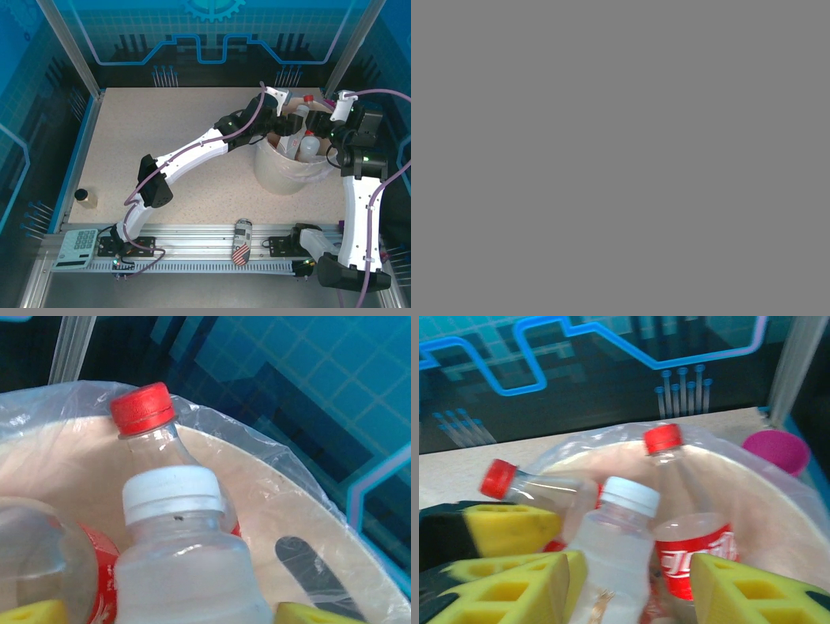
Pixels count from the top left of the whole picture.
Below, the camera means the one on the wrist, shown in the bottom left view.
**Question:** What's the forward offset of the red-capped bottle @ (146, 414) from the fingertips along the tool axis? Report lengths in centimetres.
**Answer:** Approximately 8 centimetres.

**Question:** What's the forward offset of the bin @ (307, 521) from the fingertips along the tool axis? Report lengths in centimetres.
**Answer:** Approximately 12 centimetres.

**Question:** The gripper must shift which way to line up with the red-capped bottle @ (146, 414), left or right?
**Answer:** Left.

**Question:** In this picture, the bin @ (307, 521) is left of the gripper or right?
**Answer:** Right.

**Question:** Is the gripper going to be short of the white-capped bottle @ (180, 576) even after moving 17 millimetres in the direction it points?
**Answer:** No.

